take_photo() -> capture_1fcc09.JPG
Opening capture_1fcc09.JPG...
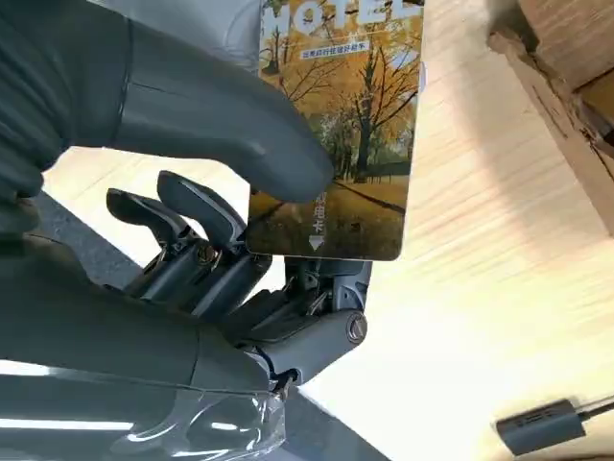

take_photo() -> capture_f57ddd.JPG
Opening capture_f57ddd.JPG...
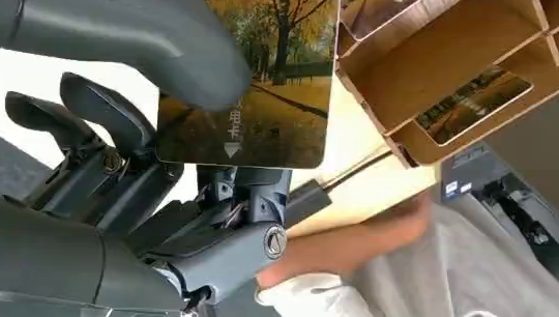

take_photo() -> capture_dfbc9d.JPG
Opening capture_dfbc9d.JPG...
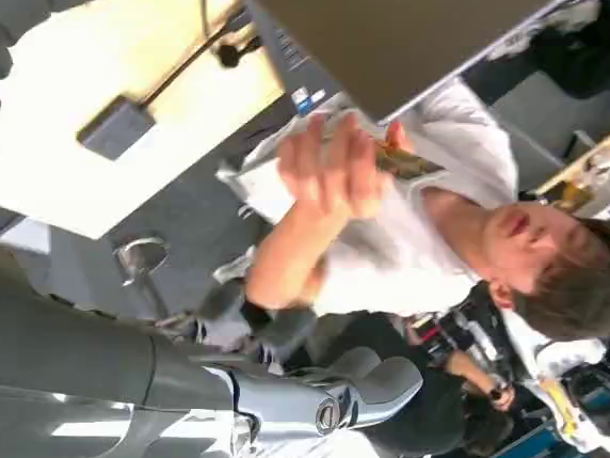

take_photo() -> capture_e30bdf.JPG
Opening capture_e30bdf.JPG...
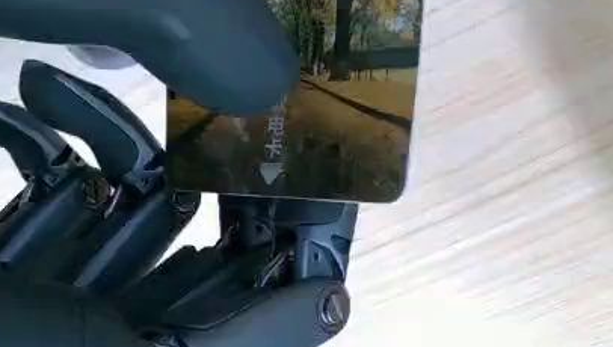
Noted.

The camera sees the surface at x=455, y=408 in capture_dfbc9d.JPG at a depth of 183.4 centimeters.
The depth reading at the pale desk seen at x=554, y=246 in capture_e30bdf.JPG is 25.7 centimeters.
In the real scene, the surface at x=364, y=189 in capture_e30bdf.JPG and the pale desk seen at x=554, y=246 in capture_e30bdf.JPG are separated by 16.1 centimeters, point to point.
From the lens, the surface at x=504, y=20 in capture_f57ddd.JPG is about 27.0 centimeters away.
